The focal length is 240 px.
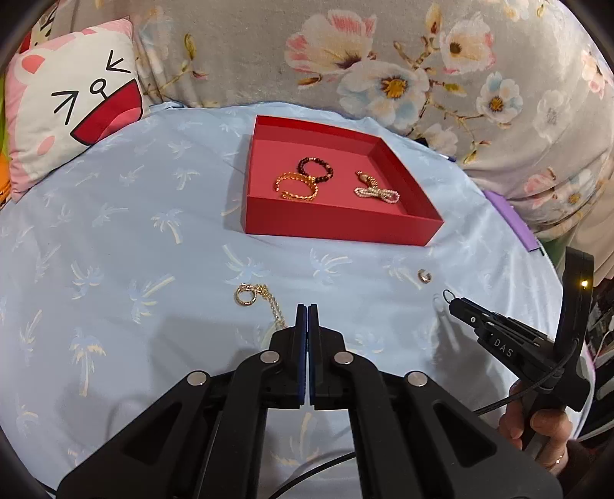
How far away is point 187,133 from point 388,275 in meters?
0.40

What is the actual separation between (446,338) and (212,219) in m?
0.28

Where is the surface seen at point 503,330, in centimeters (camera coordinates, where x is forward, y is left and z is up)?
(12.7, -15.1, -6.2)

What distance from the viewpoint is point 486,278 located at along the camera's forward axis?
29.6cm

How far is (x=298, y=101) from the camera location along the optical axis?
490 mm

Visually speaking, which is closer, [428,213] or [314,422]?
[314,422]

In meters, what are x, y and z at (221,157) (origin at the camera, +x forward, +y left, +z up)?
(0.325, 0.130, 0.139)

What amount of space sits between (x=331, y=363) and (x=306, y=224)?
177 millimetres

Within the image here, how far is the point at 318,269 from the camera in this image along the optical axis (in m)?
0.23

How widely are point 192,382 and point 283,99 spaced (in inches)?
23.01

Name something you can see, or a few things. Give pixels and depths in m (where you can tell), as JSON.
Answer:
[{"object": "gold bangle", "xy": [295, 187]}, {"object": "floral fabric", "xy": [383, 57], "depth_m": 0.373}, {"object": "gold hoop earring", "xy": [423, 275]}, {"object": "cat-face pillow", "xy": [73, 100]}, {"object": "red tray", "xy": [338, 225], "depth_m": 0.247}, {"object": "dark bead bracelet", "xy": [315, 171]}]

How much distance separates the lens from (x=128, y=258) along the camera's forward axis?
0.591ft

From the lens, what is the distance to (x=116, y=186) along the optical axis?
0.779 feet

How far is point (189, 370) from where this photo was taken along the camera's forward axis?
0.14m

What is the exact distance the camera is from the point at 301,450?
11.8cm

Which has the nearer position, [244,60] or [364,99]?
[244,60]

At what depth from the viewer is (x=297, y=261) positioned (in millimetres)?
233

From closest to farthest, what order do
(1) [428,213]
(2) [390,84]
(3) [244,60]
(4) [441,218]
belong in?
(4) [441,218] → (1) [428,213] → (3) [244,60] → (2) [390,84]
